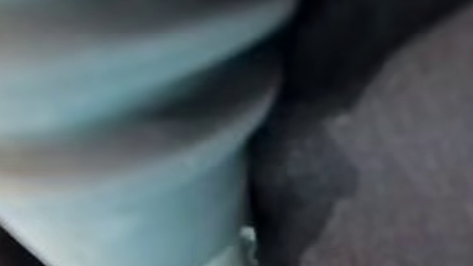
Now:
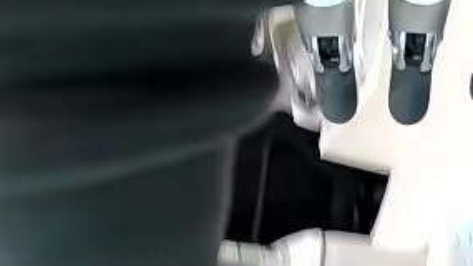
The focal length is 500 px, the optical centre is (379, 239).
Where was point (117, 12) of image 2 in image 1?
on the gripper
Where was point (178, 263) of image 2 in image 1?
on the gripper
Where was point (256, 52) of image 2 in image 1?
on the gripper
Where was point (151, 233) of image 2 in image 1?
on the gripper
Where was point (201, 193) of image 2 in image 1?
on the gripper
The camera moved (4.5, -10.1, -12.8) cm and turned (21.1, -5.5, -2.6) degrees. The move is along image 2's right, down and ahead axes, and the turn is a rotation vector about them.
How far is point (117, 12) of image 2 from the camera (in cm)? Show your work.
Same point in image 1: it moves with the camera, so can't triangulate
Depth by eye ≈ 4.4 cm
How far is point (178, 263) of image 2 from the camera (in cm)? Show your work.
Same point in image 1: it moves with the camera, so can't triangulate
Depth by eye ≈ 6.4 cm
